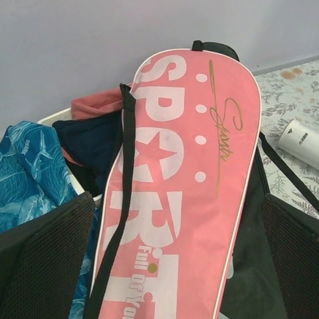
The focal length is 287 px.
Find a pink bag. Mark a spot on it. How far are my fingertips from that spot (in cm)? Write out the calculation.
Where the fingertips would meet: pixel (178, 198), depth ≈ 14.9 cm
Pink bag: pixel (185, 173), depth ≈ 41.2 cm
Ahead = object depth - fingertip depth = 41.2 - 14.9 = 26.3 cm
Right of the fingertips ≈ 0.6 cm
Down from the fingertips ≈ -0.4 cm
Total distance = sqrt(ahead^2 + right^2 + down^2) = sqrt(26.3^2 + 0.6^2 + (-0.4)^2) = 26.3 cm
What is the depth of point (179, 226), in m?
0.375
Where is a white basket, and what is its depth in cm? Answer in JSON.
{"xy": [56, 118], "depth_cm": 52.5}
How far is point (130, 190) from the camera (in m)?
0.393
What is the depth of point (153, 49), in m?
0.609
